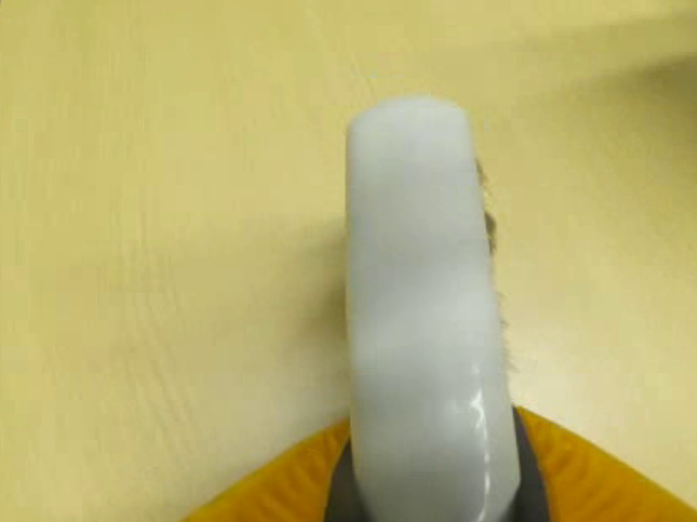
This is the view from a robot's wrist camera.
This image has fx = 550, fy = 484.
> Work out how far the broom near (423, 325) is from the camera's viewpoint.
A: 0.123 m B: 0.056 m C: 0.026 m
A
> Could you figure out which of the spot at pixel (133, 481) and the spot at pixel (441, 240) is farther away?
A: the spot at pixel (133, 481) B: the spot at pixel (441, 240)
A
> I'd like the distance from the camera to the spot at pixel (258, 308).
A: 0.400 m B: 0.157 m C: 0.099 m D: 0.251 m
D
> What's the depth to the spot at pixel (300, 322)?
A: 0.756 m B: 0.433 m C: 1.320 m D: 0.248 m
D
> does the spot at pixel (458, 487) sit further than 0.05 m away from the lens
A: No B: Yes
B
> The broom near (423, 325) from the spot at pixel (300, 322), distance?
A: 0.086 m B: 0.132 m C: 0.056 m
B
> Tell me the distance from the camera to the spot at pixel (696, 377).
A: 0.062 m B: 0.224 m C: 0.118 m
B
